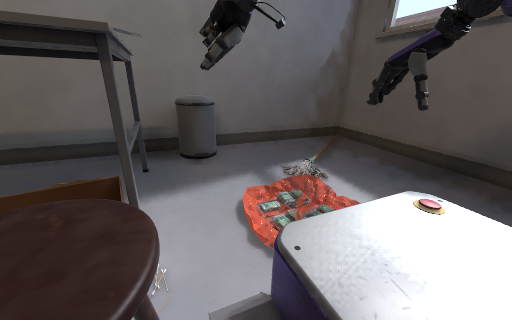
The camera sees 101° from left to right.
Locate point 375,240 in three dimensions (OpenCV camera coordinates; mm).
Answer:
(171, 115, 305)

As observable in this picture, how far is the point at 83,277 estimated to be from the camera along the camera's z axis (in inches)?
8.24

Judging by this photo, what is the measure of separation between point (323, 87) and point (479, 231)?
1771mm

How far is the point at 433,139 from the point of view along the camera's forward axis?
1.391 m

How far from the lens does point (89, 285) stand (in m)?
0.201

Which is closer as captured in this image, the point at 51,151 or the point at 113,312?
the point at 113,312

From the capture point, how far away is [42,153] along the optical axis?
1252 millimetres

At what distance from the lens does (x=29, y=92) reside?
1153mm

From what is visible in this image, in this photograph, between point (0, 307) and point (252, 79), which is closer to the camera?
point (0, 307)

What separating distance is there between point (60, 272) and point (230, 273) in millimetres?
424

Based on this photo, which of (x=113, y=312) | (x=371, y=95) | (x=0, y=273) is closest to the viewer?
(x=113, y=312)

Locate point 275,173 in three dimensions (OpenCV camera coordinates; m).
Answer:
(0.110, 0.076, 1.201)

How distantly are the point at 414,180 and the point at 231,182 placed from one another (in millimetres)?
997

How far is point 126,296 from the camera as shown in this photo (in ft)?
0.629

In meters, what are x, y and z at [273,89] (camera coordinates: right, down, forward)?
(0.141, -0.570, 1.720)

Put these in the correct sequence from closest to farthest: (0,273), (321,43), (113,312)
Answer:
(113,312)
(0,273)
(321,43)

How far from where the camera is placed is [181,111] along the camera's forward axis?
4.198 ft

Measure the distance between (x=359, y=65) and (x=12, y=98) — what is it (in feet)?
7.695

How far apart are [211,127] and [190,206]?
63.9 centimetres

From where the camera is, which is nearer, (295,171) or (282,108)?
(295,171)

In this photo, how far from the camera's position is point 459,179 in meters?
1.197

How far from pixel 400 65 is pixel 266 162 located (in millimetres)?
825

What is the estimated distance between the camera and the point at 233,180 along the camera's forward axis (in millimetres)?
1101
